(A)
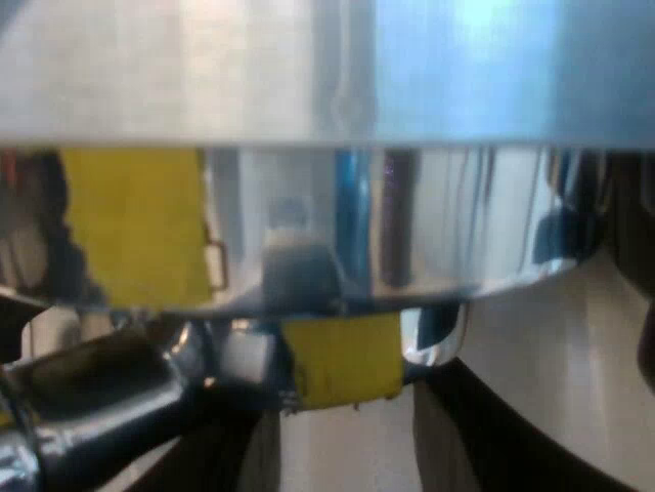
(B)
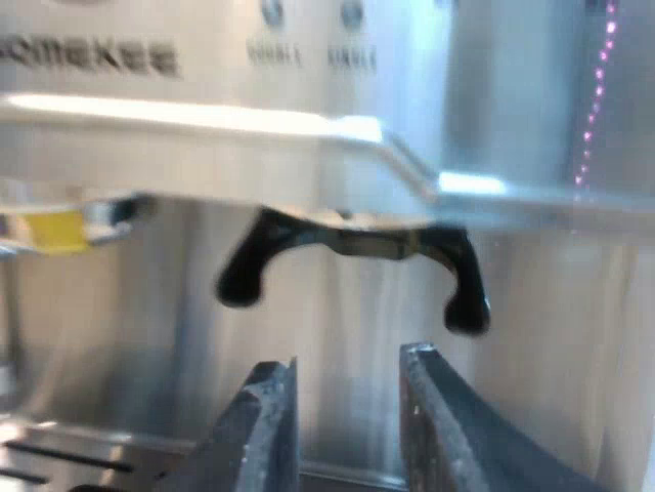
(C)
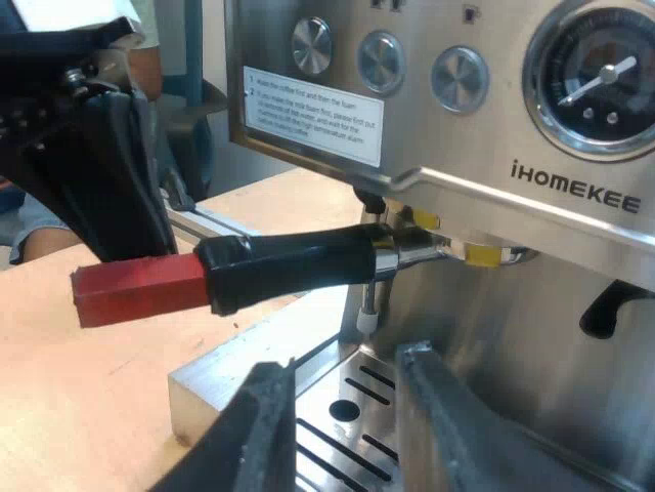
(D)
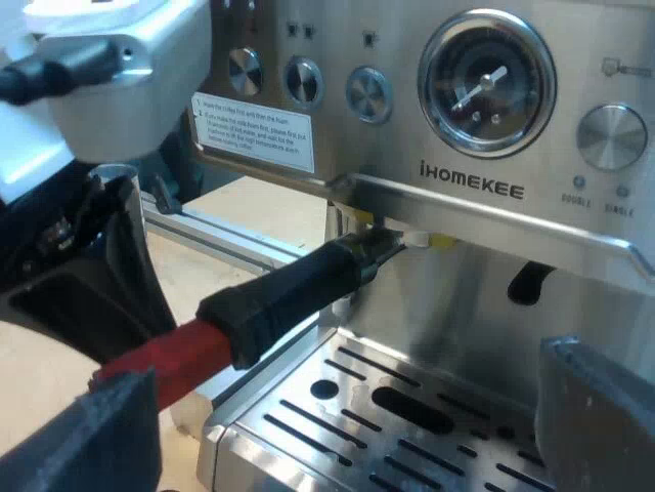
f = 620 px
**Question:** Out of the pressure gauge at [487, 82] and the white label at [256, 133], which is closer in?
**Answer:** pressure gauge

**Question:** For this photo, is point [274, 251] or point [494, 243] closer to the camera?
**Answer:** point [494, 243]

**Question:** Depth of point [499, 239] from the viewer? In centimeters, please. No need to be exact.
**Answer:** 22

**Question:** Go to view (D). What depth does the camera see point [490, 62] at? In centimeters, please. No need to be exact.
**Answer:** 20

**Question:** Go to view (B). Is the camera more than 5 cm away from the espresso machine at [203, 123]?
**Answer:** yes

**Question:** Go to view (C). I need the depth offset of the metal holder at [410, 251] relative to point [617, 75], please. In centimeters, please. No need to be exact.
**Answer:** 13

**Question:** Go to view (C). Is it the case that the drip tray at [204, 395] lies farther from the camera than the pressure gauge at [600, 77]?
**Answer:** yes

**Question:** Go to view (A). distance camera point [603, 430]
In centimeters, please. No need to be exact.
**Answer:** 17

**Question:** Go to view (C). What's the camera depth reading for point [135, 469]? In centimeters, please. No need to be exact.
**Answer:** 40

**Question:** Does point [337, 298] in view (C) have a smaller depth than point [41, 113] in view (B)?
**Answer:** no

